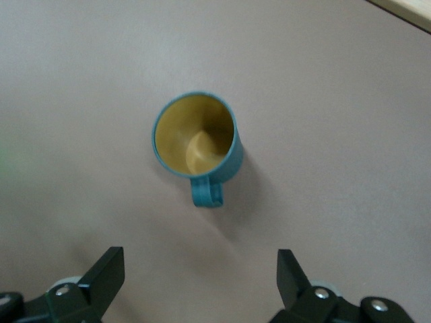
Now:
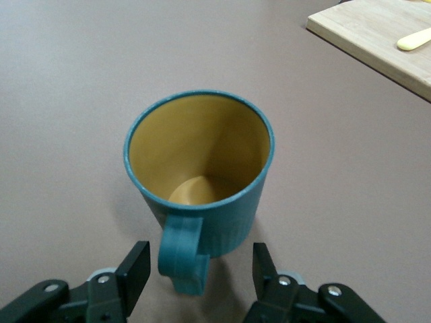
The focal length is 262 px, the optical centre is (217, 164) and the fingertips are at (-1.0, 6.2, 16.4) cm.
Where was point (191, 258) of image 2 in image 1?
[208, 197]
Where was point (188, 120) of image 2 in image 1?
[181, 111]
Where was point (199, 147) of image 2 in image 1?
[194, 118]
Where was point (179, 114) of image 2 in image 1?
[175, 111]
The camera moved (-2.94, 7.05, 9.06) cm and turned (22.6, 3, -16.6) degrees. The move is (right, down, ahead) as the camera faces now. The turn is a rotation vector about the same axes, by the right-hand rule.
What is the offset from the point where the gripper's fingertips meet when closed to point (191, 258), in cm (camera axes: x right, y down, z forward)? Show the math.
Match in image 1: (208, 197)
Lens distortion: small
With the camera's turn undone = (208, 197) rotated by (-22.6, -3, 16.6) degrees = (165, 306)
Parallax in y = 306 - 258 = 48 px
Pixels from centre = 306 - 164 = 142 px
Depth = (focal length * move down - pixels from centre * move ahead) / parallax = (262 * 7.05 - 142 * 9.06) / 48 = (1847.1 - 1286.52) / 48 = 560.58 / 48 = 11.7 cm
Right of the camera = (x - centre x) * depth / focal length = (191 - 217) * 11.7 / 262 = -1.2 cm
Down from the camera = (y - centre y) * depth / focal length = (258 - 164) * 11.7 / 262 = 4.2 cm
Offset = (right, down, depth) - fingertips = (-1.2, 4.2, 11.7) - (-1.0, 6.2, 16.4) = (-0.2, -2.0, -4.7) cm
Between the fingers? no
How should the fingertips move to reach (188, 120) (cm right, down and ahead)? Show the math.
Match in image 1: (181, 111)
Lens distortion: small
With the camera's turn undone = (181, 111) rotated by (-22.6, -3, 16.6) degrees = (169, 204)
Parallax in y = 204 - 120 = 84 px
Pixels from centre = 204 - 164 = 40 px
Depth = (focal length * move down - pixels from centre * move ahead) / parallax = (262 * 7.05 - 40 * 9.06) / 84 = (1847.1 - 362.4) / 84 = 1484.7 / 84 = 17.7 cm
Right of the camera = (x - centre x) * depth / focal length = (188 - 217) * 17.7 / 262 = -2.0 cm
Down from the camera = (y - centre y) * depth / focal length = (120 - 164) * 17.7 / 262 = -3.0 cm
Offset = (right, down, depth) - fingertips = (-2.0, -3.0, 17.7) - (-1.0, 6.2, 16.4) = (-1.0, -9.2, 1.3) cm
Between the fingers? no
